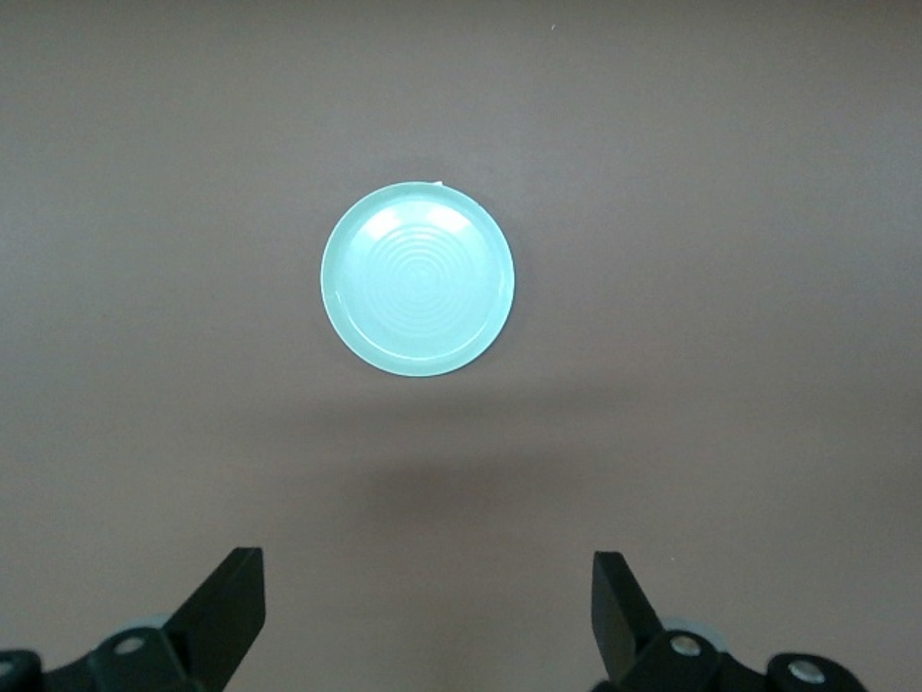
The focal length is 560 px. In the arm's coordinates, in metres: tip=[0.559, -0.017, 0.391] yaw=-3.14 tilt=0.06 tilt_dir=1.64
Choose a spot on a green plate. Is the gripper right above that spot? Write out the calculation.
Green plate: pixel (417, 278)
Spot straight below the gripper: (453, 357)
Error right in the image ≈ -0.034 m
Error up in the image ≈ 0.077 m
Image right, in the arm's axes = (cos(yaw), sin(yaw)) = (cos(-3.14), sin(-3.14)) = (-1.000, -0.002)
Image up, in the arm's axes = (-sin(yaw), cos(yaw)) = (0.002, -1.000)
Move = error right × image right + error up × image up = -0.034 × (-1.000, -0.002) + 0.077 × (0.002, -1.000) = (0.034, -0.077) m
New position = tip + move = (0.559, -0.017) + (0.034, -0.077) = (0.593, -0.094) m
Distance to move = √(0.034² + (-0.077)²) = 0.084 m
Lined up (within 0.02 m)? 0.084 ≥ 0.02, so no
